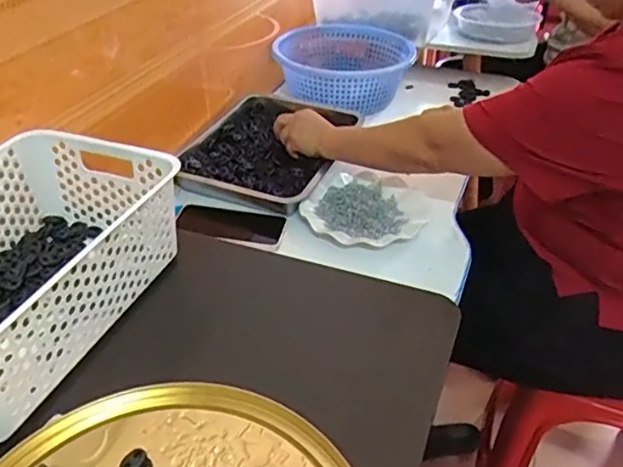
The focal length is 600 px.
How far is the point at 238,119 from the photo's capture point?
3.690ft

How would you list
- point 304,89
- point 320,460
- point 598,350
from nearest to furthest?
point 320,460, point 598,350, point 304,89

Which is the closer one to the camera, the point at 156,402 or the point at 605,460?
the point at 156,402

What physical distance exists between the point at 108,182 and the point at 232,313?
0.674 feet

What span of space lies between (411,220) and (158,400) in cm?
49.9

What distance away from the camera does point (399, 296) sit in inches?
24.95

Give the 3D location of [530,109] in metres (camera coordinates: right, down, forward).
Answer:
(0.260, -0.146, 0.709)

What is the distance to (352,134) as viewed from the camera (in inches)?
34.97

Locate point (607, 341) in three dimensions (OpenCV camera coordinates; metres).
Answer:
(0.407, 0.149, 0.823)

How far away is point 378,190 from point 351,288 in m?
0.340

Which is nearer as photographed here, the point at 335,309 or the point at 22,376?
the point at 22,376

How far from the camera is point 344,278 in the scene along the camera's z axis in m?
0.648

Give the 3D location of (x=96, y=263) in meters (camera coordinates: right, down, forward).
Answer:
(-0.189, 0.026, 0.525)

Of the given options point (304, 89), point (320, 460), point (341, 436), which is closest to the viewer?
point (320, 460)

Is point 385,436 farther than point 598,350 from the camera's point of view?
No

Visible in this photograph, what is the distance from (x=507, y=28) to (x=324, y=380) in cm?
101.4

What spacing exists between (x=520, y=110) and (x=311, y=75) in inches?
20.27

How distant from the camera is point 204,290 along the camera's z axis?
69.5 cm

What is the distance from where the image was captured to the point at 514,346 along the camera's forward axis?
898mm

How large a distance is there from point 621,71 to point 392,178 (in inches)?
14.30

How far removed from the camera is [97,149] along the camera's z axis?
650 millimetres

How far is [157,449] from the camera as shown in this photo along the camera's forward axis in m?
0.461

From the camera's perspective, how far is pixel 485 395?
1382 mm
